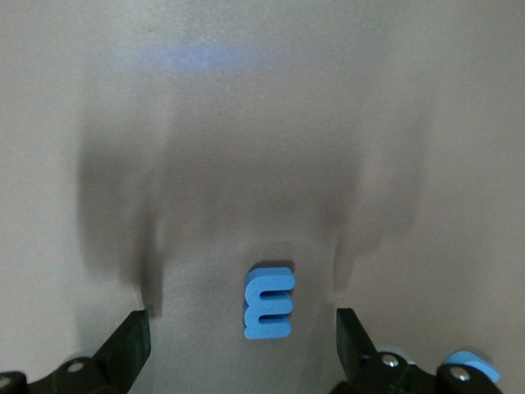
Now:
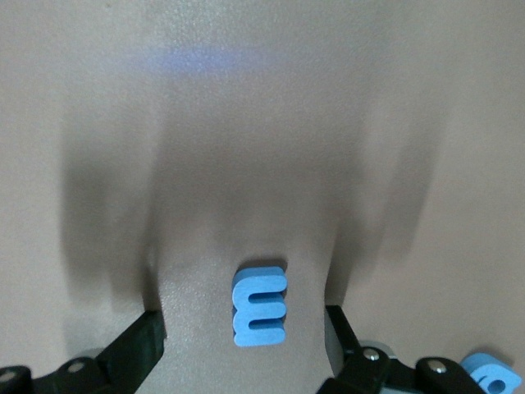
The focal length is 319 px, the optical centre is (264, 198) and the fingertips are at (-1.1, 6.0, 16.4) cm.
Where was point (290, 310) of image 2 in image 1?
[296, 307]
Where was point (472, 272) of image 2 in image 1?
[458, 272]
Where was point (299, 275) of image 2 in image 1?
[304, 273]
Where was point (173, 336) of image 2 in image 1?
[187, 327]
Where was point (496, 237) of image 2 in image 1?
[480, 239]
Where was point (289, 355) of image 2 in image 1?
[293, 347]
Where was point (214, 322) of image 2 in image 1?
[226, 315]
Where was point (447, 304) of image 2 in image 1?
[436, 302]
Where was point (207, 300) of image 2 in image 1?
[221, 296]
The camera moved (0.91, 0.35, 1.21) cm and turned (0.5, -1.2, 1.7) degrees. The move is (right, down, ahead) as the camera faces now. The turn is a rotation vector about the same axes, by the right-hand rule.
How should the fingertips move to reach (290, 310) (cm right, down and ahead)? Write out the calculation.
Same point in image 1: (296, 307)
Lens distortion: small
Corrected for the turn = (296, 307) rotated by (-0.5, 1.2, -1.7) degrees = (306, 309)
Shift in x = 306 - 290 = 16 px
Pixels from centre = 306 - 264 = 42 px
Depth = (focal length * move right - pixels from centre * move ahead) / shift = (319 * 0.91 - 42 * 1.21) / 16 = (290.29 - 50.82) / 16 = 239.47 / 16 = 15.0 cm
Right of the camera = (x - centre x) * depth / focal length = (290 - 264) * 15.0 / 319 = 1.2 cm
Down from the camera = (y - centre y) * depth / focal length = (310 - 198) * 15.0 / 319 = 5.3 cm
Offset = (right, down, depth) - fingertips = (1.2, 5.3, 15.0) - (-1.1, 6.0, 16.4) = (2.3, -0.7, -1.4) cm
Between the fingers? maybe
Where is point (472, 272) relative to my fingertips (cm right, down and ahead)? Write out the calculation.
Same point in image 1: (458, 272)
Lens distortion: small
Corrected for the turn = (458, 272) rotated by (-0.5, 1.2, -1.7) degrees = (470, 270)
Shift in x = 470 - 472 = -2 px, too small to triangulate
Estimated depth: about 15.9 cm
Right of the camera: about 10.5 cm
Down from the camera: about 3.8 cm
Offset = (right, down, depth) - fingertips = (10.5, 3.8, 15.9) - (-1.1, 6.0, 16.4) = (11.6, -2.2, -0.5) cm
Between the fingers? no
